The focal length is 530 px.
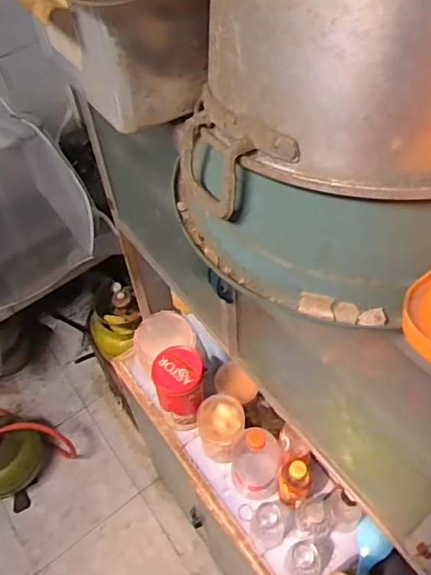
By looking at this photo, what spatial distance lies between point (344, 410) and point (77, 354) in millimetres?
1805

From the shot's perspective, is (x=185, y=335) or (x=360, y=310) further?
(x=185, y=335)

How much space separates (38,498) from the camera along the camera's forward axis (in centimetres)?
203.4

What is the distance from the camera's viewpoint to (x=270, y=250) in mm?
382

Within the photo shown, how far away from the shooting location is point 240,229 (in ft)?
1.293

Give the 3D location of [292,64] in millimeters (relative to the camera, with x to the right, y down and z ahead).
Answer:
(46, -132, 305)

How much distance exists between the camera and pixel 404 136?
307 millimetres

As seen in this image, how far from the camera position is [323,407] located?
628 millimetres

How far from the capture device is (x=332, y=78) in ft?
0.975

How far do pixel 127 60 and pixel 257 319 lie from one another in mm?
327

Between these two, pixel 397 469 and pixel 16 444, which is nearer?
pixel 397 469

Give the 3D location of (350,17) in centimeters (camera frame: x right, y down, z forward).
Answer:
(7.3, -14.6, 27.4)

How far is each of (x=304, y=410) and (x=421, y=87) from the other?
47.0cm

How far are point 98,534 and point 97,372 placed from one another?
0.590 meters

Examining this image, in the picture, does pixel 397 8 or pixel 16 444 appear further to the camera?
pixel 16 444

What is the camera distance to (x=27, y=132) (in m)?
1.555

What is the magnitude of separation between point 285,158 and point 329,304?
110 mm

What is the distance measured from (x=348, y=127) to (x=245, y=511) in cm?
93.1

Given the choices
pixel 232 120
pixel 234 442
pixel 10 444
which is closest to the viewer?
pixel 232 120

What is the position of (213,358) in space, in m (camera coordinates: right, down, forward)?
(-0.003, 0.155, 1.191)

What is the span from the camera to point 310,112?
0.315 m

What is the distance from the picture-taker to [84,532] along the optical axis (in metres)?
1.817

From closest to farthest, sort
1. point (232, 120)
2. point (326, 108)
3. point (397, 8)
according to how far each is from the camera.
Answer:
point (397, 8) < point (326, 108) < point (232, 120)
